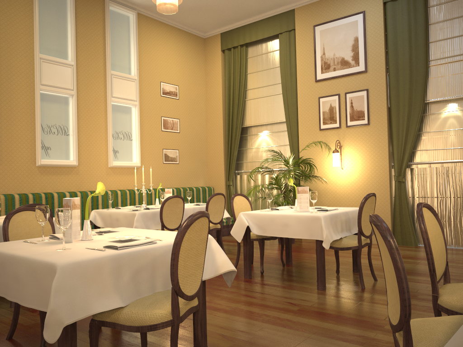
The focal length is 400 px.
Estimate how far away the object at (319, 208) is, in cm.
483.8
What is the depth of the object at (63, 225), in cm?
222.4
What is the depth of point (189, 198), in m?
6.09
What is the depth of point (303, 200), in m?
4.47
